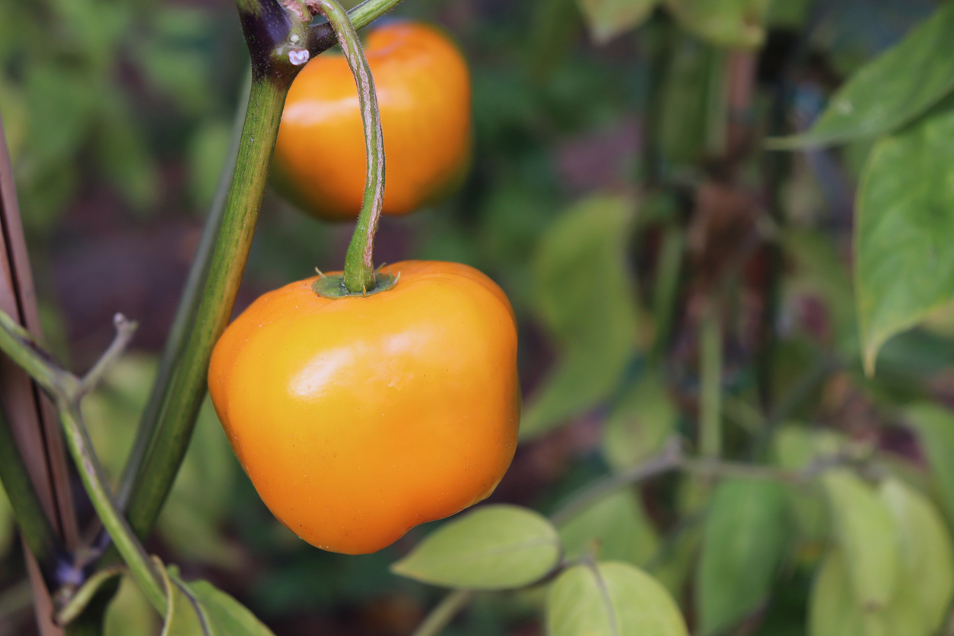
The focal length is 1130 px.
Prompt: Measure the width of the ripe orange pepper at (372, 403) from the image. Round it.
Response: 0.04 m

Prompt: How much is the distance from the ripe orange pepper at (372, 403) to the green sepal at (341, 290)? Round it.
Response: 0.02 m

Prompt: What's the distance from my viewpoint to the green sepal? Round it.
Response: 0.17 m

